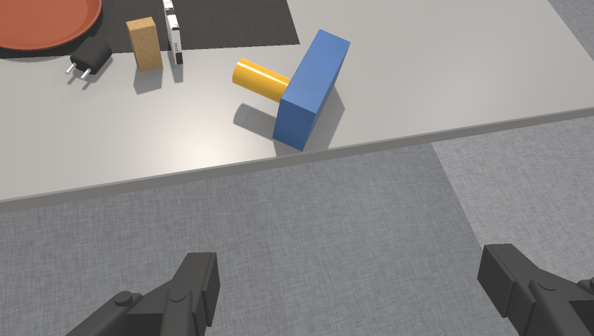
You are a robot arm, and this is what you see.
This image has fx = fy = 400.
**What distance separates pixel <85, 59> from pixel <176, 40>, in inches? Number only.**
4

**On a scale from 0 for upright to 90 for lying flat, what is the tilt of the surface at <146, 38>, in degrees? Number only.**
0

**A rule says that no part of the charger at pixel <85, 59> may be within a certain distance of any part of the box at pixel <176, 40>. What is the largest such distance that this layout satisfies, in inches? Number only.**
3

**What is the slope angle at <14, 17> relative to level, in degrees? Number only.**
0

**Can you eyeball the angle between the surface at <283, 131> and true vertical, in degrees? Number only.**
0

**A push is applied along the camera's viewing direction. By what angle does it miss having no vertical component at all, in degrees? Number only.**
60

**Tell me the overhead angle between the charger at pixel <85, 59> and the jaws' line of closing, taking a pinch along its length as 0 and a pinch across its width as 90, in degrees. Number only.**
70

